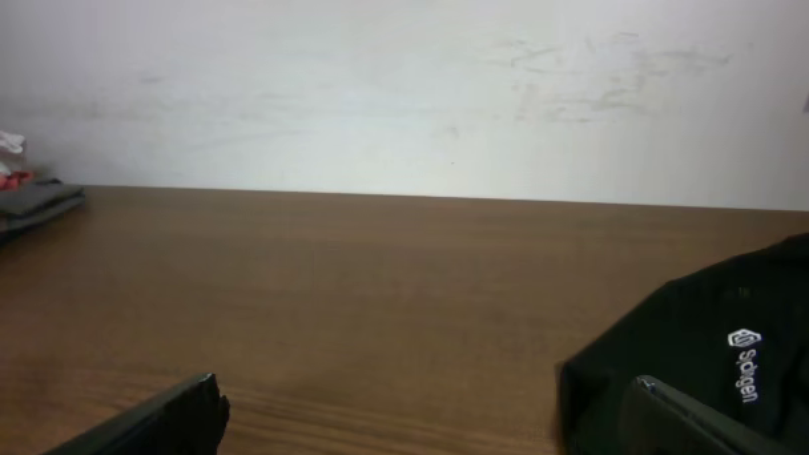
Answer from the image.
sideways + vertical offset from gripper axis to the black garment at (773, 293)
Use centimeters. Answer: right 30.4 cm and down 12.7 cm
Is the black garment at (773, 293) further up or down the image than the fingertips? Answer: up
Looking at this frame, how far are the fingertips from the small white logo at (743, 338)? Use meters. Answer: approximately 0.353 m
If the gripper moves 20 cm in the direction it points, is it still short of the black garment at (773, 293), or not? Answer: yes
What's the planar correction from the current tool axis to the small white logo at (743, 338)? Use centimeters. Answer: right 25.2 cm and down 14.1 cm
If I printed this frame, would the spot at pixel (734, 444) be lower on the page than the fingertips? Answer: yes
